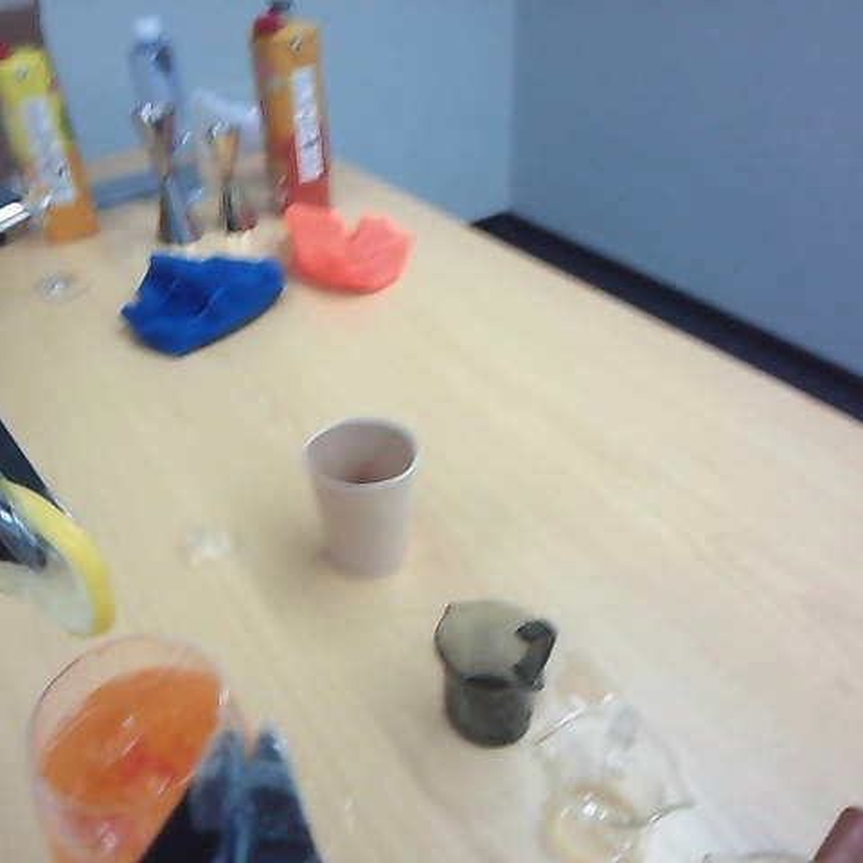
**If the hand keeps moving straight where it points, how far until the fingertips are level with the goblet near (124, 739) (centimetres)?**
11.9

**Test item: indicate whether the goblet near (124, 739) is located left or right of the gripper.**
left

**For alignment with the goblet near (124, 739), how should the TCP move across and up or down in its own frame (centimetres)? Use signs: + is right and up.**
-6.2, -15.4

